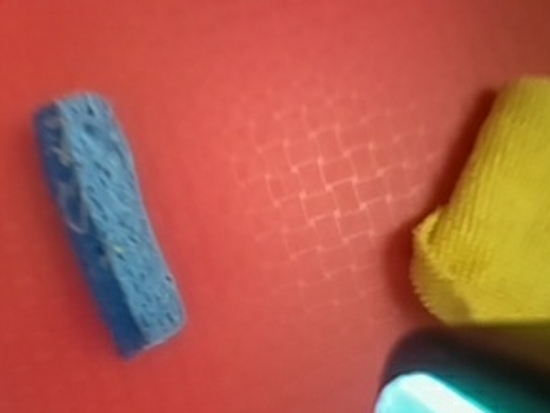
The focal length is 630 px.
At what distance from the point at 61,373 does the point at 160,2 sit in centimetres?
11.3

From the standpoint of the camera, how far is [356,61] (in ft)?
0.641

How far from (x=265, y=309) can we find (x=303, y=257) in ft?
0.061

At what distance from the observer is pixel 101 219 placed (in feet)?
0.501

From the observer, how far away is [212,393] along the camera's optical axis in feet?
0.601

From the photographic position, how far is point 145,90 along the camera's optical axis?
182 millimetres

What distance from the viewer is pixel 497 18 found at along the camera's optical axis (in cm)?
20.5

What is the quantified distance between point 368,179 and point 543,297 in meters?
0.058

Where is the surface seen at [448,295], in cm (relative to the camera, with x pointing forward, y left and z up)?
(18.0, -4.6, -2.4)

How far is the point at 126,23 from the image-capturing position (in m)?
0.181

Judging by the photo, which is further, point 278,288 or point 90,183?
point 278,288

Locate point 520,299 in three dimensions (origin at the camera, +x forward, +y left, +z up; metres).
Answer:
(0.185, -0.067, -0.025)

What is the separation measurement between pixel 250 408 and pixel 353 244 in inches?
2.21

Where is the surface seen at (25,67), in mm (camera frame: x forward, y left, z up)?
(175, 72, 41)

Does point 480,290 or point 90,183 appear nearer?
point 90,183

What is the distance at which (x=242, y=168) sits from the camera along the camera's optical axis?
7.37 inches

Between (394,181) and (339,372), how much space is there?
2.29 inches

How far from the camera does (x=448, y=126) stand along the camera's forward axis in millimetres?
201

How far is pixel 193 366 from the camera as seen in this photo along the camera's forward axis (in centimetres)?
18.2
